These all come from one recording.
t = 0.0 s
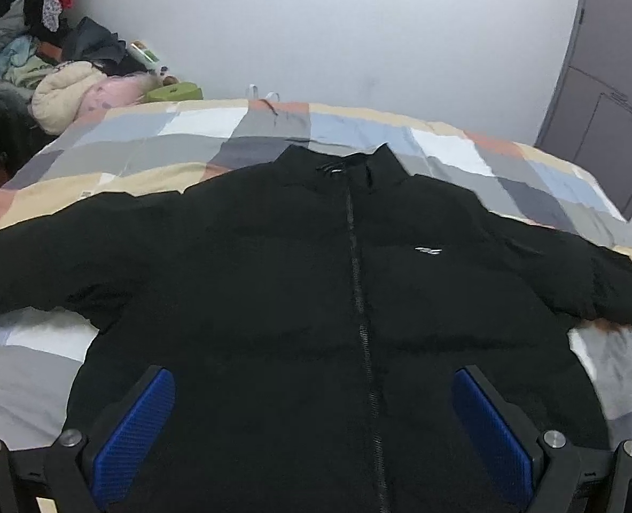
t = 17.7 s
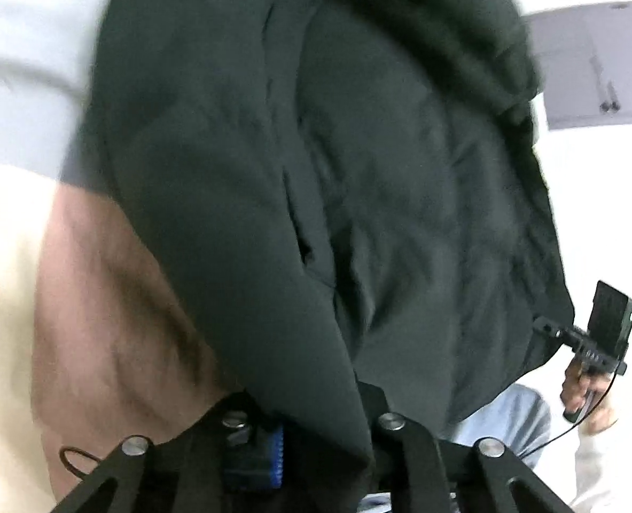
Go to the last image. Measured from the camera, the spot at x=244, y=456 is 6.6cm away.
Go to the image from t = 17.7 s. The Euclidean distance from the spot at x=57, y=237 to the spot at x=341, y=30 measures 21.7cm.
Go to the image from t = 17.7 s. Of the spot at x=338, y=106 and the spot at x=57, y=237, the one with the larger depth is the spot at x=338, y=106.
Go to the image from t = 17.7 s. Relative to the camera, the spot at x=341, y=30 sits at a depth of 19.0cm.
